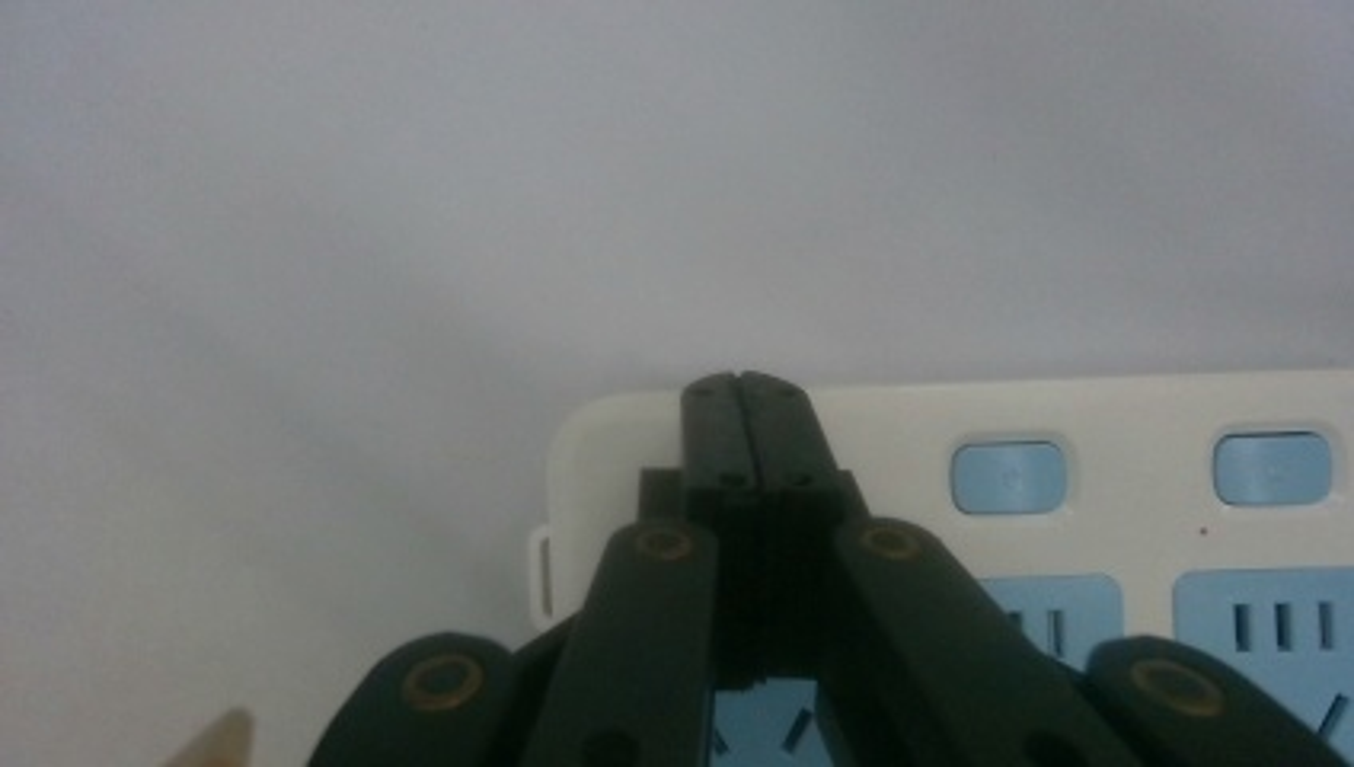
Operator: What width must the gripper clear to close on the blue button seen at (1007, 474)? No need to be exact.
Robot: Maybe 0.01 m.
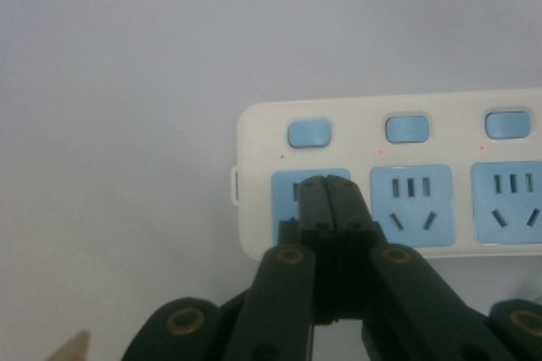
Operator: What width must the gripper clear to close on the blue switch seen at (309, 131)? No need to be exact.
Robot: Maybe 0.01 m.
